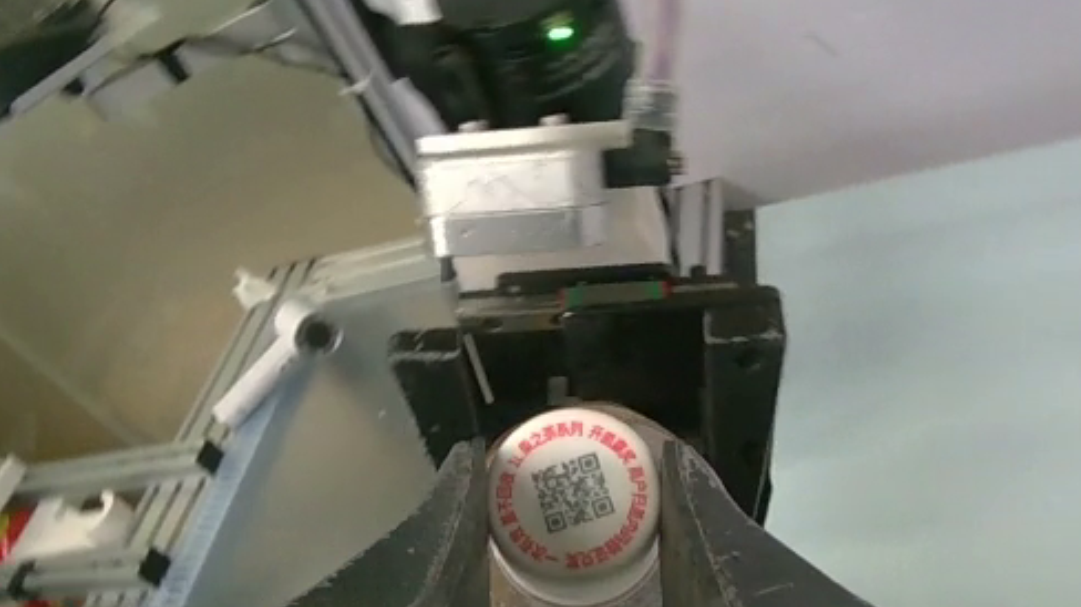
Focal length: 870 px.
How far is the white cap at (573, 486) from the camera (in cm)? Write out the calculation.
True span ≈ 3.3 cm
Opposite edges: (573, 408), (573, 603)
Span in pixels = 603 − 408 = 195 px
Distance = focal length × true span / span in pixels = 870 × 3.3 / 195 = 14.7 cm
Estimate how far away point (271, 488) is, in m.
0.810
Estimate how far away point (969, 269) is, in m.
0.682
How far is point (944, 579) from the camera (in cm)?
52.2
